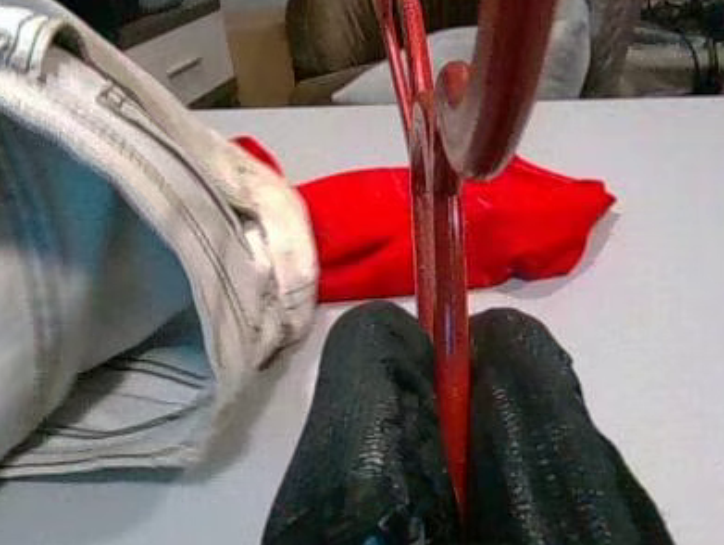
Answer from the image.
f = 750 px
Query: The surface at [421, 408] — depth, in centimetres?
Result: 7.1 centimeters.
Query: Which is farther away in this picture, the surface at [358, 275] or the surface at [19, 39]?
Result: The surface at [358, 275].
Query: Measure the surface at [591, 243] to the surface at [454, 336], straight line. (in centimetres)
Result: 32.7 centimeters.
